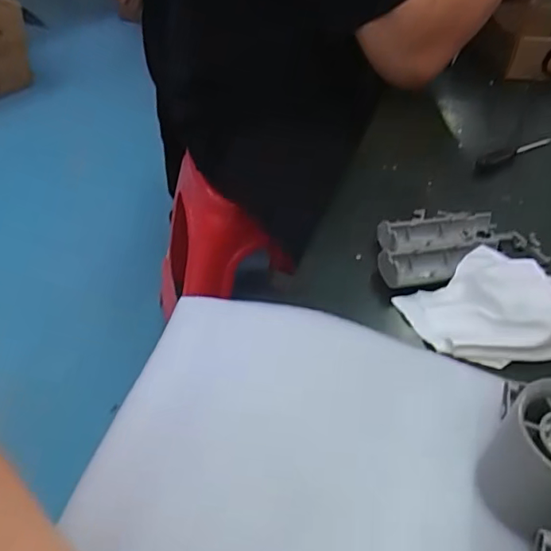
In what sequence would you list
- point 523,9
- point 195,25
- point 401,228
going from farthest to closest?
point 195,25, point 523,9, point 401,228

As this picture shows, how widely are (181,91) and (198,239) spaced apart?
381 millimetres

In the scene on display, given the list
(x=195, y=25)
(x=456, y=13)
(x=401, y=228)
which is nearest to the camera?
(x=401, y=228)

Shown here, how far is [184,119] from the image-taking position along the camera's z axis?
1303 mm

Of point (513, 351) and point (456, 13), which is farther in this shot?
point (456, 13)

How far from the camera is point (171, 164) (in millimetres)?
1428

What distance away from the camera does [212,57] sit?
108.1 centimetres

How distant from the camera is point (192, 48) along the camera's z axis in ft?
3.589

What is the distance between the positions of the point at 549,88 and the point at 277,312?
599 millimetres

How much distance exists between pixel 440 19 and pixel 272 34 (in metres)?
0.411

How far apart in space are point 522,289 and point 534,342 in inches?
1.49

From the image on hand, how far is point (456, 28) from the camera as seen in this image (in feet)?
2.063

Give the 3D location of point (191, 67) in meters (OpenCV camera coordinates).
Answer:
(-0.174, -0.429, 1.146)

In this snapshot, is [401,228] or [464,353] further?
[401,228]

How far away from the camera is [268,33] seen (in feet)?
3.163

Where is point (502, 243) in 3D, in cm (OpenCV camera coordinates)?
(18.1, -2.6, 44.7)

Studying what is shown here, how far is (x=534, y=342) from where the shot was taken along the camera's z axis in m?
0.359

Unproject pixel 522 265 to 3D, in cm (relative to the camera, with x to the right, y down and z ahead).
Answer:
(17.2, -0.7, 38.9)

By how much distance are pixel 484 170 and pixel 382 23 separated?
0.212m

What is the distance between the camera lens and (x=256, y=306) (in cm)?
37.4

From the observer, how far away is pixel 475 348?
35.8 centimetres

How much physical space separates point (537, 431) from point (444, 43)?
521 mm

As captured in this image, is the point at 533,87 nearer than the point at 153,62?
Yes
